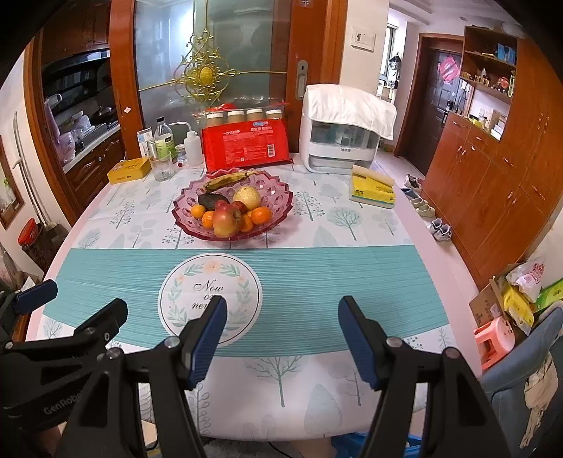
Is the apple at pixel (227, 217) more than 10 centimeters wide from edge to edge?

No.

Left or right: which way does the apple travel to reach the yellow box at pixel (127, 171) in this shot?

left

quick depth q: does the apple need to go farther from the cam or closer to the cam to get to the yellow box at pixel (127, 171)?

farther

